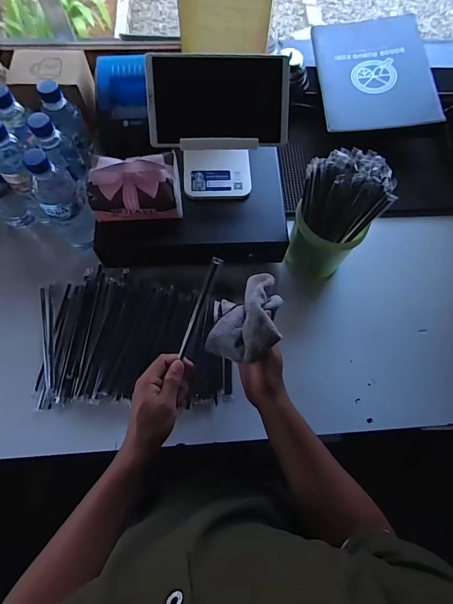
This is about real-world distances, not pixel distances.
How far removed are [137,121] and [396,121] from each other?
510 mm

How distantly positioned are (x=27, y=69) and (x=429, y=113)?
2.446ft

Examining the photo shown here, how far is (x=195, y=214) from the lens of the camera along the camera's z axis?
63.1 cm

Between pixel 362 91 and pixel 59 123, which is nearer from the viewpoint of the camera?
pixel 59 123

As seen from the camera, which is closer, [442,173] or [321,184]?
[321,184]

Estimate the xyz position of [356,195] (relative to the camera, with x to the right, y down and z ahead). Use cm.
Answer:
(19.8, -16.2, 53.6)

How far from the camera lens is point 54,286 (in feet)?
2.15

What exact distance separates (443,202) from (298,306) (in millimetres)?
494

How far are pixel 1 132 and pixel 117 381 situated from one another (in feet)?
1.34

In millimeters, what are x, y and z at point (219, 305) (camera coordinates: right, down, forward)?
(-9, 5, 511)

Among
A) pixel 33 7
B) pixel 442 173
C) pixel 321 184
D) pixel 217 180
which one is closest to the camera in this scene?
pixel 321 184

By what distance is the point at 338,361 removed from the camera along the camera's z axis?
0.64 metres

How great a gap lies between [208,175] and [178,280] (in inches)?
7.80

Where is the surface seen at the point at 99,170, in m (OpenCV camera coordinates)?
(-0.199, -0.205, 0.552)

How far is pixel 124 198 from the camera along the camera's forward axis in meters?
0.55

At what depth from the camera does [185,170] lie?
63.6cm

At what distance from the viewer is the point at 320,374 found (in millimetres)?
660

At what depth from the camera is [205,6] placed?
1.858 feet

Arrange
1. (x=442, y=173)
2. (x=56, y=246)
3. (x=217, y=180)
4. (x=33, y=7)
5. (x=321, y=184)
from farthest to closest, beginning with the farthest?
(x=33, y=7) > (x=442, y=173) > (x=56, y=246) > (x=217, y=180) > (x=321, y=184)

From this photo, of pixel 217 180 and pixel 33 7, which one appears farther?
pixel 33 7

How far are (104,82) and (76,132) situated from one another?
9.2cm

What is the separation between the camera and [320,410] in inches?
25.63

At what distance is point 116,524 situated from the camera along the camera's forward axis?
0.41 m
